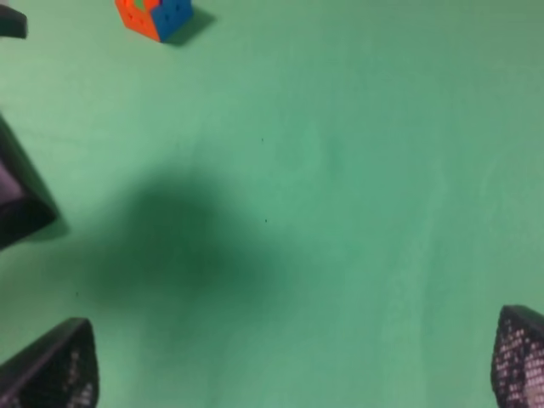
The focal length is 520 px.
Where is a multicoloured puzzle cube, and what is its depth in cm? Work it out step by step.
Location: (155, 16)
Edge pixels: (122, 20), (187, 20)
Size in the image = 187 - 122 = 65 px
Physical size ≈ 6.9 cm
Distance from the camera = focal length × physical size / size in the image = 520 × 6.9 / 65 = 55.2 cm
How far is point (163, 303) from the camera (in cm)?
38.2
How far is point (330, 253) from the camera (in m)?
0.392
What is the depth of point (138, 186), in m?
0.446
